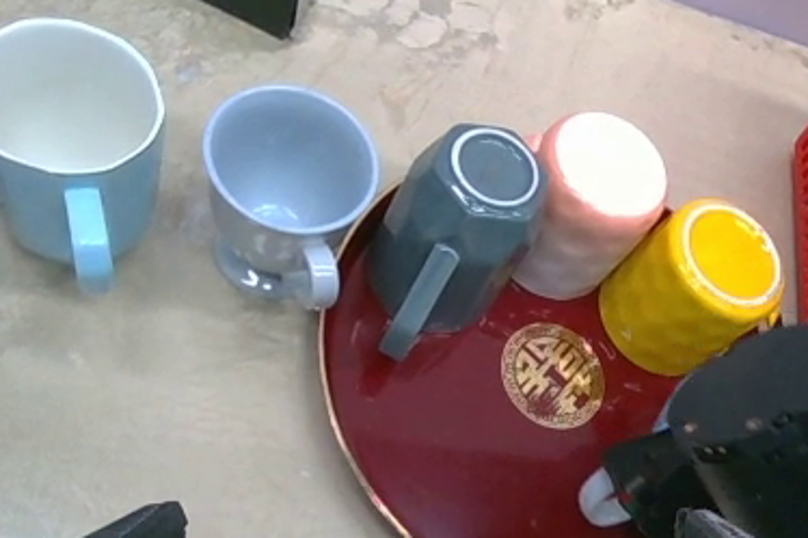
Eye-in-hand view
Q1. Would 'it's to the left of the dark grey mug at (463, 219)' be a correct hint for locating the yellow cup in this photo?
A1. no

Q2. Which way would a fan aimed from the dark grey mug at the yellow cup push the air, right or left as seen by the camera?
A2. right

